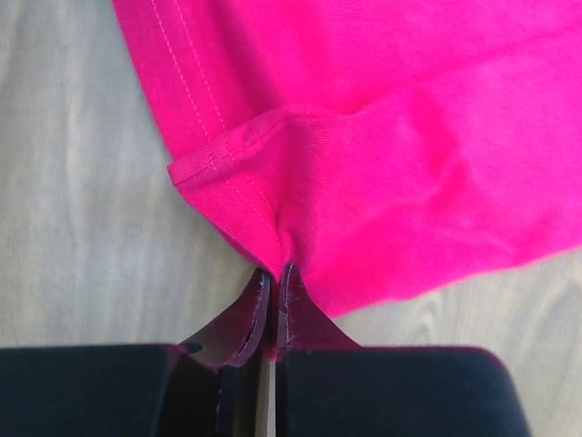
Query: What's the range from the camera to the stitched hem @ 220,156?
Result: 0.137 metres
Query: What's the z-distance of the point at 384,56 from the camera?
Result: 0.143 metres
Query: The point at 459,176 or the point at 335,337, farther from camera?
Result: the point at 459,176
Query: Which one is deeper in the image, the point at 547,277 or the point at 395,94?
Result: the point at 547,277
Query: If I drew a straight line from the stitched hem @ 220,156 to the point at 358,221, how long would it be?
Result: 0.058 metres
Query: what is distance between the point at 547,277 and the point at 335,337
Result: 0.143 metres
